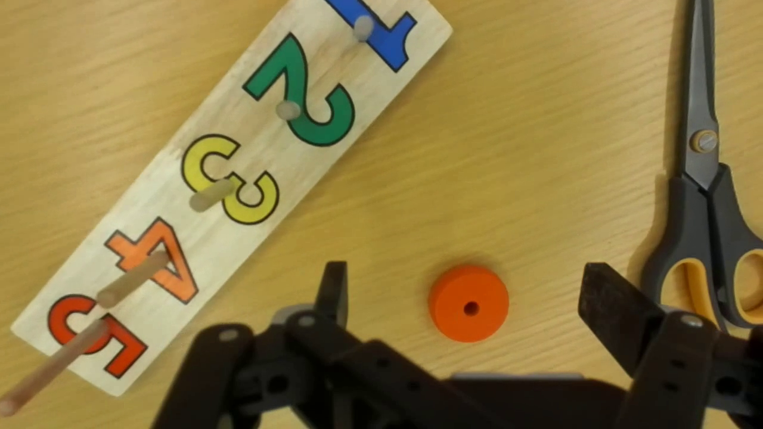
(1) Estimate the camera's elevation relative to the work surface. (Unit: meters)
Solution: Roughly 0.192 m
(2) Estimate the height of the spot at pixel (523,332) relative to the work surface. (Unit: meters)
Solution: Roughly 0.000 m
